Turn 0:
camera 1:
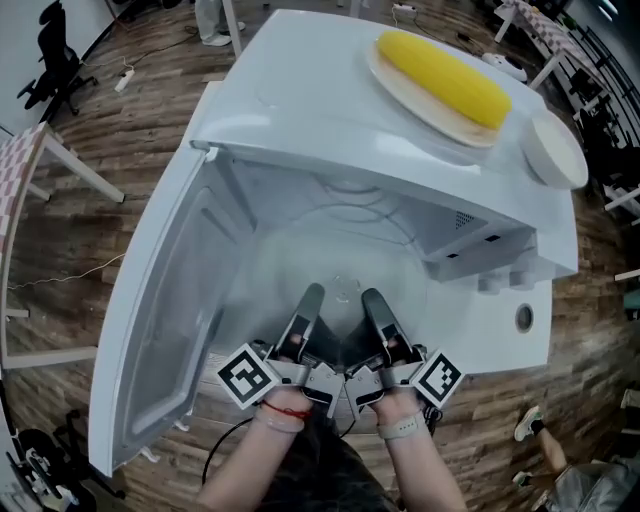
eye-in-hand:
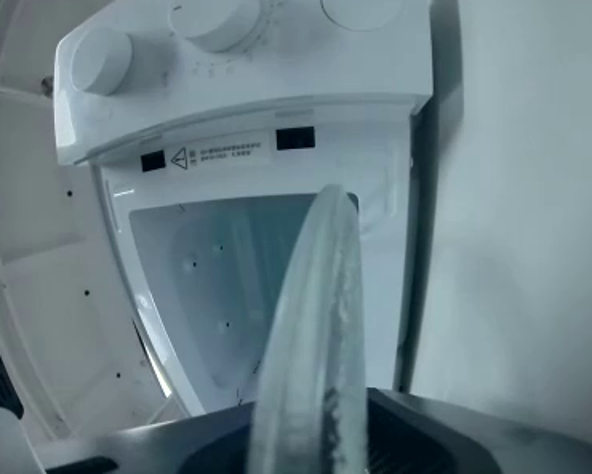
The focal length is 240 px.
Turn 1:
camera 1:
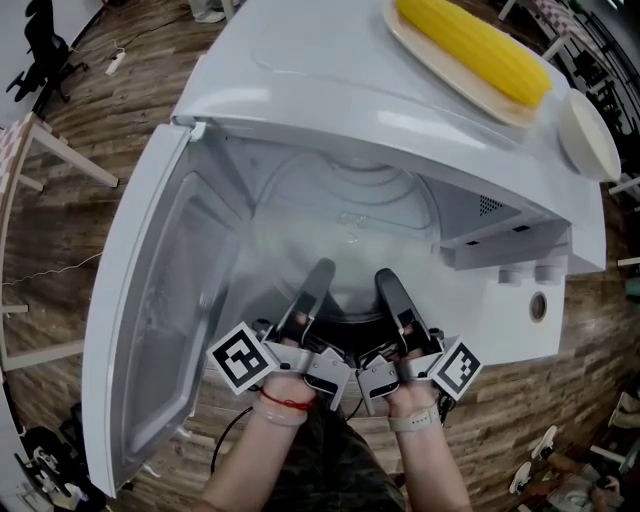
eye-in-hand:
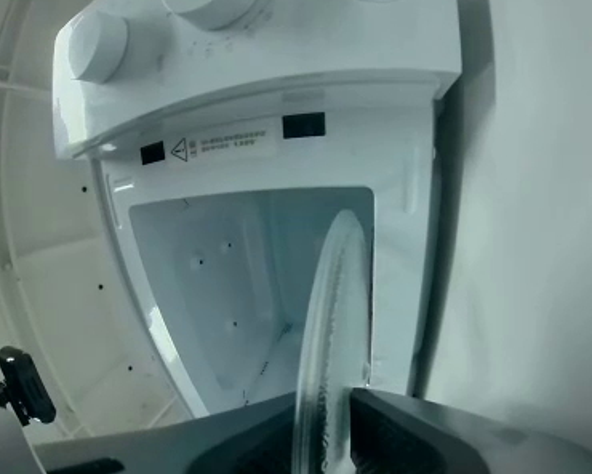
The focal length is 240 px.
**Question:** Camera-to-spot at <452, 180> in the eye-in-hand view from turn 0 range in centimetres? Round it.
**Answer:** Approximately 11 cm

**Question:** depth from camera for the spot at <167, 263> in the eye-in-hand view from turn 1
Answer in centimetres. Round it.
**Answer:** Approximately 21 cm

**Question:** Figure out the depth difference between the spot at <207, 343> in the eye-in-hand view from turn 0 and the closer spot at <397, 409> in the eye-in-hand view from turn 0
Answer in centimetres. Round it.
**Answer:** Approximately 21 cm

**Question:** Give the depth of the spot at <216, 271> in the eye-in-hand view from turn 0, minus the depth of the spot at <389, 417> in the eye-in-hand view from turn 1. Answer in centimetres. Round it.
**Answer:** 28 cm

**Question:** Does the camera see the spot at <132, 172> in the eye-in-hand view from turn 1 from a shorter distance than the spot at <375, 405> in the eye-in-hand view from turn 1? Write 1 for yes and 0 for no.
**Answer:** 0

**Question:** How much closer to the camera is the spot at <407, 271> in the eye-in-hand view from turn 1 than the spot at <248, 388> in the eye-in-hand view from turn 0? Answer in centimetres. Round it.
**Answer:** 21 cm

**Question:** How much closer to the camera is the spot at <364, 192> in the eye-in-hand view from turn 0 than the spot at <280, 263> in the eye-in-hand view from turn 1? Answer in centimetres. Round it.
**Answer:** 31 cm

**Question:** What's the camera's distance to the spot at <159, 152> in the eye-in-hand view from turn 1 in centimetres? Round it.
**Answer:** Approximately 15 cm

